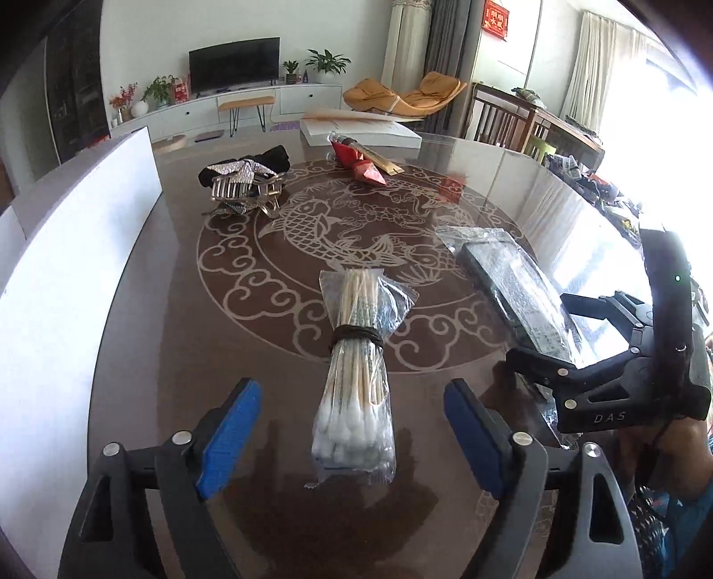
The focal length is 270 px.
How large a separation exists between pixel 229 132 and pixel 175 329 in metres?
2.653

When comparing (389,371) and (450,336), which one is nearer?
(389,371)

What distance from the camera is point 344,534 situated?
0.107m

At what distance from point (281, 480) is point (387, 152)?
18.84 inches

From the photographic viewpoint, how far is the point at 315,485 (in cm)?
12.4

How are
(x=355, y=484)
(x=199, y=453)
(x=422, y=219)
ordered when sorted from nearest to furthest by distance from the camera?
(x=199, y=453) < (x=355, y=484) < (x=422, y=219)

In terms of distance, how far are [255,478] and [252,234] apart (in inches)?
8.17

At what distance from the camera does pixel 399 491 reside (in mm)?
124

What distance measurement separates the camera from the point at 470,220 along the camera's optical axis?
301 mm

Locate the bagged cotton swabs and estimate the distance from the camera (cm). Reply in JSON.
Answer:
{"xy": [355, 369], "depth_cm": 11.8}

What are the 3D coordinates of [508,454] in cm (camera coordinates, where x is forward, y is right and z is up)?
(6.3, 4.7, -4.3)

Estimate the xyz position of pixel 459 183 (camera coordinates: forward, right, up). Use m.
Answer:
(0.371, 0.171, 0.196)

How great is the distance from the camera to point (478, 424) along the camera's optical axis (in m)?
0.079

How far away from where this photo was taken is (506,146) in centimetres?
184.1

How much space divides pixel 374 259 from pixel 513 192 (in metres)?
0.360

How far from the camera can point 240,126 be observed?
2063 millimetres

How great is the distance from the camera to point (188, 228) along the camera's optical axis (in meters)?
0.248

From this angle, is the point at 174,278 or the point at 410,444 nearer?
the point at 410,444
